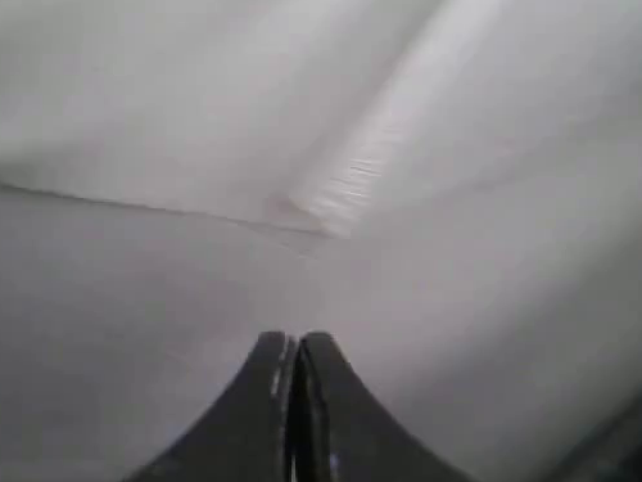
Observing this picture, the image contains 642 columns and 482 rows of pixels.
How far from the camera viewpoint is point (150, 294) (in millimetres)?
871

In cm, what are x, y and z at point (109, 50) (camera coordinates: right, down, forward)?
(-24.2, -21.8, 71.5)

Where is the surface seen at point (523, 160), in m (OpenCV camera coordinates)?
(0.252, -0.101, 0.807)

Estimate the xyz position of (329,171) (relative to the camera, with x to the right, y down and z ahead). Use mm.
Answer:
(11, -89, 807)

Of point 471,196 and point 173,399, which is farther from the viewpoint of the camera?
point 173,399

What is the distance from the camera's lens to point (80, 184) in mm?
799

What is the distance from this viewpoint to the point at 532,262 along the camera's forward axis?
34.16 inches

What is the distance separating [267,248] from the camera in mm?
851

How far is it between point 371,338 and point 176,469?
33.57 inches

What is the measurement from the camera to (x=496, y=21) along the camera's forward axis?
28.88 inches

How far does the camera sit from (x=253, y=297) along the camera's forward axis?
880 millimetres

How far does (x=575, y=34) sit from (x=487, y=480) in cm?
68.2

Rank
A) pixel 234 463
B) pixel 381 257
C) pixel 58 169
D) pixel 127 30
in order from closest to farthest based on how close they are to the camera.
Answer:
pixel 234 463 < pixel 127 30 < pixel 58 169 < pixel 381 257

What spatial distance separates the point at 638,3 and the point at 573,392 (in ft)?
1.78

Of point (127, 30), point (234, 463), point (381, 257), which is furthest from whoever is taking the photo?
point (381, 257)

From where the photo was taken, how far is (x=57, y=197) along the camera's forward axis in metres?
0.80

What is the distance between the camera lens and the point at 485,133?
789mm

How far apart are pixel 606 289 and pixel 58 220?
0.74 m

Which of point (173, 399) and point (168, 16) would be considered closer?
point (168, 16)

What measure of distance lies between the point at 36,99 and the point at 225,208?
259 mm

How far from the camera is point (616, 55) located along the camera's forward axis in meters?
0.76

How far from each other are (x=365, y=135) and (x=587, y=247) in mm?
337
